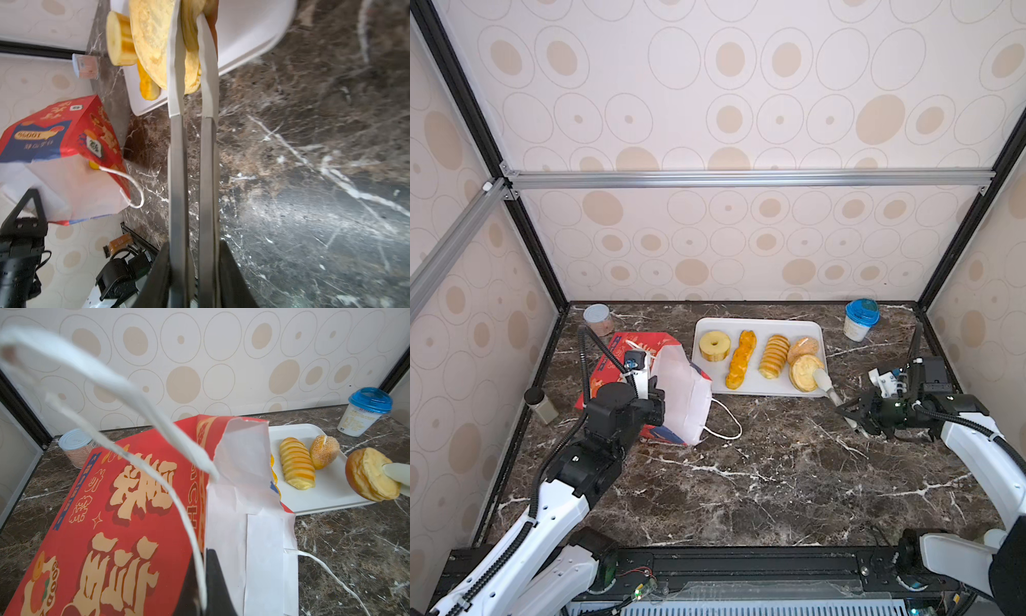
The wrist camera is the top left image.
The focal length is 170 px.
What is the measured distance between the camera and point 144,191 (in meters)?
0.505

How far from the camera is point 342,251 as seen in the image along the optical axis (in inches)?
6.80

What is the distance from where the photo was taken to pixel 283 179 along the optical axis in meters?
0.199

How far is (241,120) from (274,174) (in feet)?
0.237

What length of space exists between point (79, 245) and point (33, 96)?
582 millimetres

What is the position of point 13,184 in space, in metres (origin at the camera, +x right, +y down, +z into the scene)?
(-0.354, 0.052, 0.298)

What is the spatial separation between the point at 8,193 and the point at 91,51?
532 mm

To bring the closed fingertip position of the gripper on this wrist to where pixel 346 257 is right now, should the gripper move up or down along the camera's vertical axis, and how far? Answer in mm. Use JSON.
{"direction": "down", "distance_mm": 43}

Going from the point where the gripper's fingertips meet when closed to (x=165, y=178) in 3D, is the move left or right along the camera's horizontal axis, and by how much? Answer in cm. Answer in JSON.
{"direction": "left", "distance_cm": 8.6}

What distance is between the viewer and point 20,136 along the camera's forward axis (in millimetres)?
314

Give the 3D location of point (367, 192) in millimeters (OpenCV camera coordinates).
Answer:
(135, 30, 151)

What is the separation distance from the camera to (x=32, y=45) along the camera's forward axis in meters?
0.606

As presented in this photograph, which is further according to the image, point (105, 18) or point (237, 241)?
point (105, 18)

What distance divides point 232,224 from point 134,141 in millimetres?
357

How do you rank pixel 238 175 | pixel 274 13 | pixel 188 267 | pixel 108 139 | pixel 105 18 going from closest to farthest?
1. pixel 188 267
2. pixel 274 13
3. pixel 238 175
4. pixel 108 139
5. pixel 105 18

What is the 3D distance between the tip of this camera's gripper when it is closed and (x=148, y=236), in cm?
53.9

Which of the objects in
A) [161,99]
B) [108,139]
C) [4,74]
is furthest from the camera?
[4,74]

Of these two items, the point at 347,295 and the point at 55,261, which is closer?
the point at 347,295

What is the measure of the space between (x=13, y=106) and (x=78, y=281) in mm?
677

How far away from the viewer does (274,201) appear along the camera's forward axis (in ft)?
0.698

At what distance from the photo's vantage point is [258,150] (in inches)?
8.37

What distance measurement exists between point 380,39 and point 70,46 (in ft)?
3.065

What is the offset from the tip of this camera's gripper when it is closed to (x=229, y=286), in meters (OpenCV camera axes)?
(0.015, -0.006, -0.033)

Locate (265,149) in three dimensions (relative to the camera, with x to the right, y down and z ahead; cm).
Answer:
(7.1, -0.5, 20.6)

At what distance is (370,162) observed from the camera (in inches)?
5.73

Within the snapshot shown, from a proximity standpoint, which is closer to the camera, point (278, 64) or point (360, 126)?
point (360, 126)

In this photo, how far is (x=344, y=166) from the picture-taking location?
15.8 centimetres
